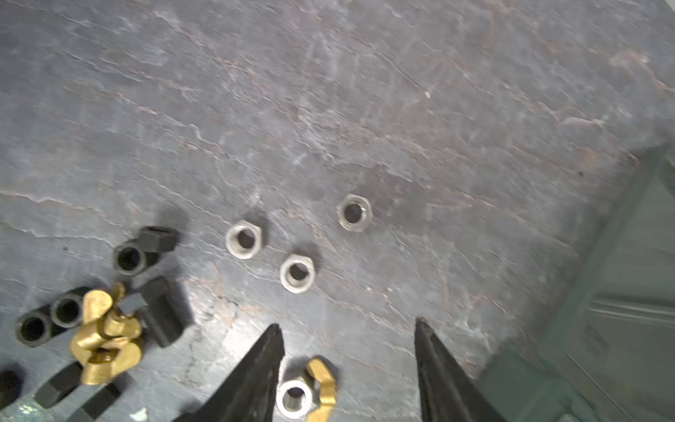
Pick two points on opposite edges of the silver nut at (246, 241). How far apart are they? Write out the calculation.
Actual size ≈ 2.5 cm
Edges: (226, 232), (261, 248)
Size in pixels = √((261 − 226)² + (248 − 232)²) = 38 px
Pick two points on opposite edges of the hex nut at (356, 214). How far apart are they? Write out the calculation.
Actual size ≈ 2.6 cm
Edges: (341, 201), (368, 224)
Size in pixels = √((368 − 341)² + (224 − 201)²) = 35 px
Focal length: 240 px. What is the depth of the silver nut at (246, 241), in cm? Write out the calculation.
Depth = focal length × actual size / size in pixels = 240 × 2.5 / 38 = 15.8 cm
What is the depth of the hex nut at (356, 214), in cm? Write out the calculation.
Depth = focal length × actual size / size in pixels = 240 × 2.6 / 35 = 17.8 cm
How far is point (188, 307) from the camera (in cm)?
16.9
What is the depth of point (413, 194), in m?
0.18
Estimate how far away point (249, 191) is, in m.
0.17
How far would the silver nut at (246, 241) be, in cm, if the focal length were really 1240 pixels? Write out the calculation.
Depth = focal length × actual size / size in pixels = 1240 × 2.5 / 38 = 81.6 cm
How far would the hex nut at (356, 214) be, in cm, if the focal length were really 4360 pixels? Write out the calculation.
Depth = focal length × actual size / size in pixels = 4360 × 2.6 / 35 = 323.9 cm
